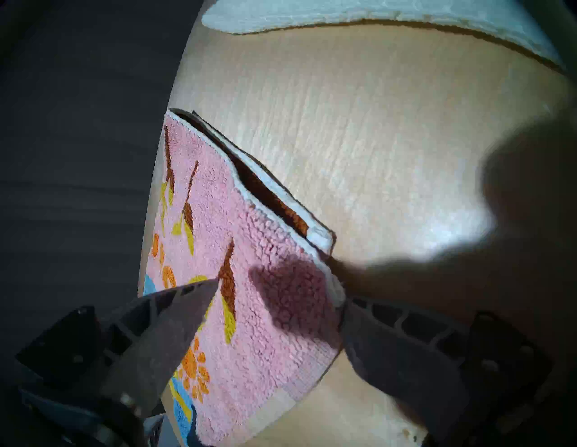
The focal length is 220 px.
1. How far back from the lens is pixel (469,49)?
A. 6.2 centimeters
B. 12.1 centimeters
A
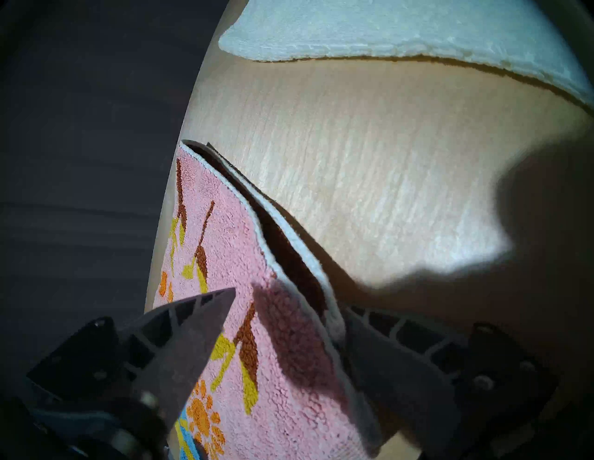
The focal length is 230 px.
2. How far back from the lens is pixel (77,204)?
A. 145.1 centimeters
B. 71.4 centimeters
B
